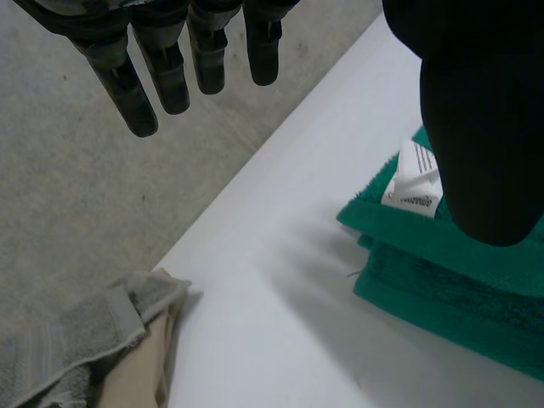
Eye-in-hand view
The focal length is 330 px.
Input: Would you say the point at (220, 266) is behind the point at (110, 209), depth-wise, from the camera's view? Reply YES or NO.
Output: NO
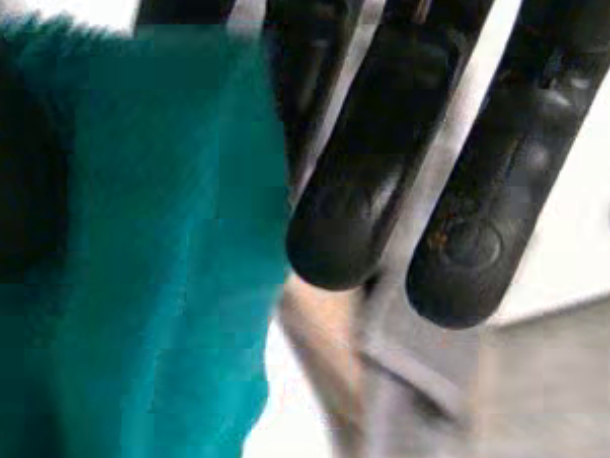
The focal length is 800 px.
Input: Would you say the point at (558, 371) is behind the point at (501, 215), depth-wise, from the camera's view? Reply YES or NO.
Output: YES
